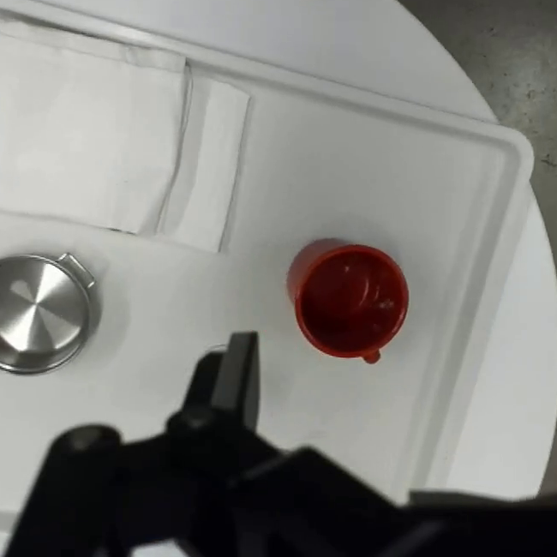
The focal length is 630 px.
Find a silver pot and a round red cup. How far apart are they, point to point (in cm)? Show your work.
Silver pot: at (27, 300), depth ≈ 51.6 cm
Round red cup: at (347, 284), depth ≈ 56.2 cm
Offset across the image ≈ 26.5 cm
Depth offset = 56.2 - 51.6 = 4.6 cm
Total distance = √(offset across the image² + depth offset²) = √(26.5² + 4.6²) = 26.9 cm
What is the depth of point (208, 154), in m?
0.515
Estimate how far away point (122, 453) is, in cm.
10.5
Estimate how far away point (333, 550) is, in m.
0.080
